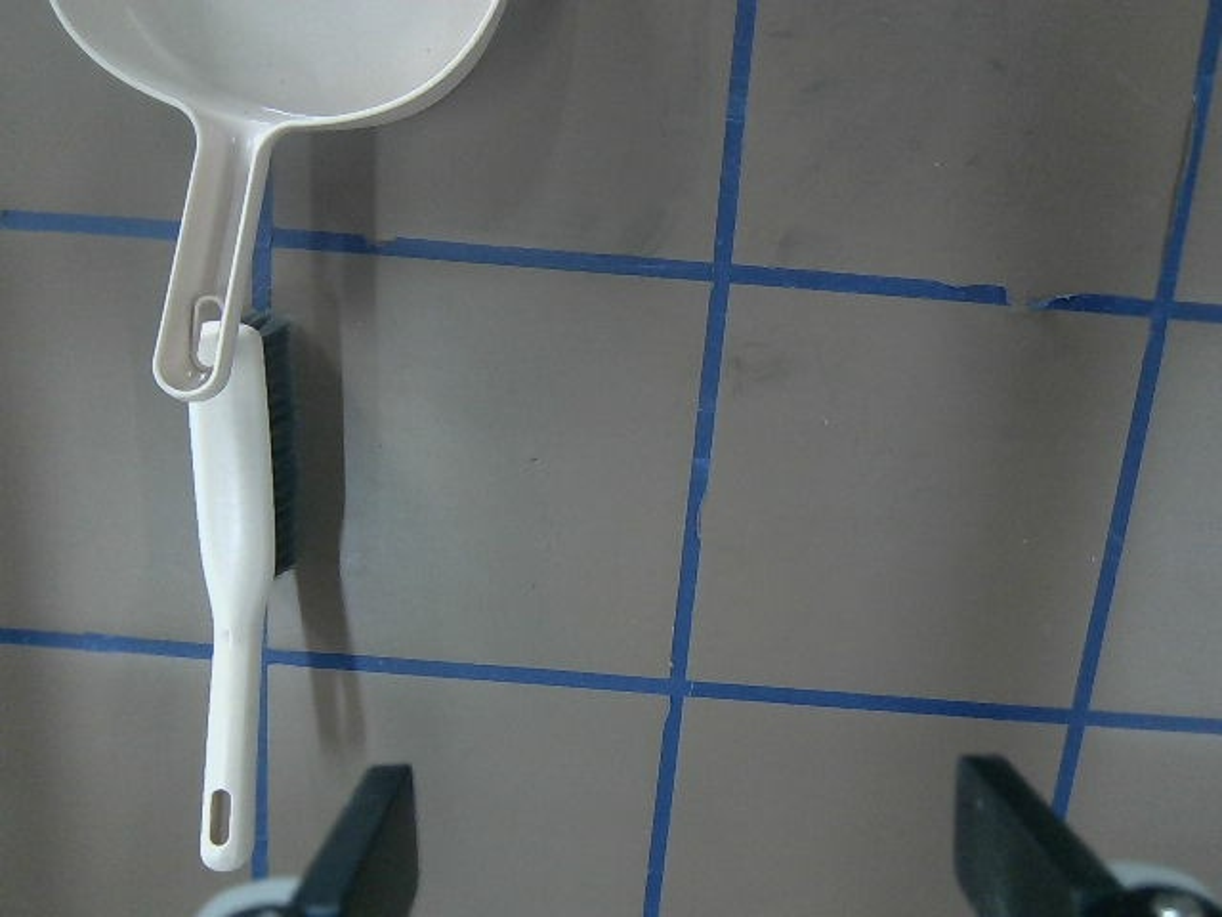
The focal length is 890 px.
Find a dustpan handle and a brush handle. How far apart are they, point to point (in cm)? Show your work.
Dustpan handle: at (210, 276), depth ≈ 40.2 cm
Brush handle: at (231, 440), depth ≈ 43.8 cm
Difference in the image plane ≈ 7.4 cm
Depth difference = 43.8 − 40.2 = 3.6 cm
Total distance = √(difference in the image plane² + depth difference²) = √(7.4² + 3.6²) = 8.2 cm
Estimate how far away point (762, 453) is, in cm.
49.6
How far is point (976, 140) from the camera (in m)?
0.463
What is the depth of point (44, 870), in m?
0.549
